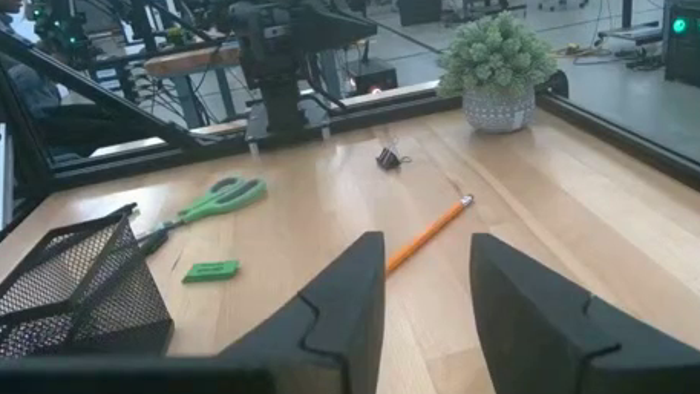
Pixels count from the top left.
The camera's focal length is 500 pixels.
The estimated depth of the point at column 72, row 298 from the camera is 33.2 centimetres.
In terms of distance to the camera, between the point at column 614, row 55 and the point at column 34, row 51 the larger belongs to the point at column 614, row 55.
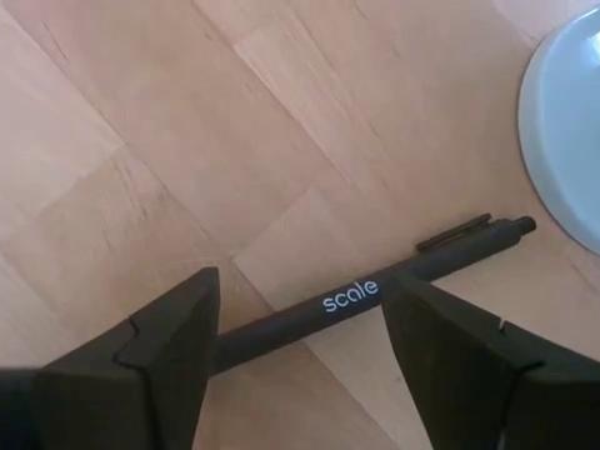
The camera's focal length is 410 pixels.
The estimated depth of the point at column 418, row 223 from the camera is 14.2 centimetres.
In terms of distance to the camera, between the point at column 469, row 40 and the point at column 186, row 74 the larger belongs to the point at column 469, row 40.
